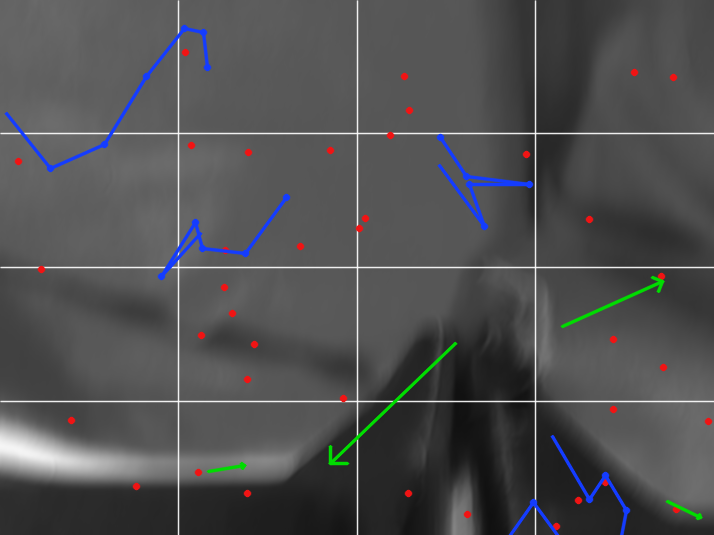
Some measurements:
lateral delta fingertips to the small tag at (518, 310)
The side-to-side move that centers the gripper on the small tag at (518, 310) is 0.8 cm to the right.
